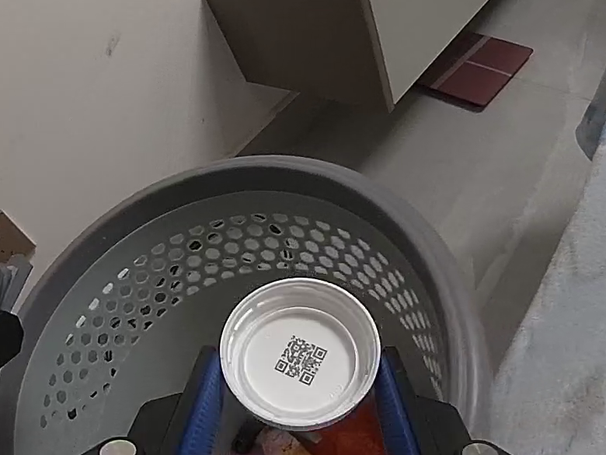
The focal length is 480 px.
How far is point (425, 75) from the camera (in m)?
0.962
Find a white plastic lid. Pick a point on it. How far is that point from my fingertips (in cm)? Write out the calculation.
Where the fingertips would meet: pixel (302, 386), depth ~ 12.9 cm
White plastic lid: pixel (301, 346), depth ~ 12.7 cm
Forward = object depth - fingertip depth = 12.7 - 12.9 = -0.2 cm
Right of the fingertips ~ 0.0 cm
Down from the fingertips ~ -1.2 cm
Straight-line distance = sqrt(forward**2 + right**2 + down**2) = sqrt((-0.2)**2 + 0.0**2 + (-1.2)**2) = 1.2 cm
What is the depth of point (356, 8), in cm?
54.2
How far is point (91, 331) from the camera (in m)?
0.294
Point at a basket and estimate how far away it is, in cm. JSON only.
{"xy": [120, 318], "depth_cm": 31.0}
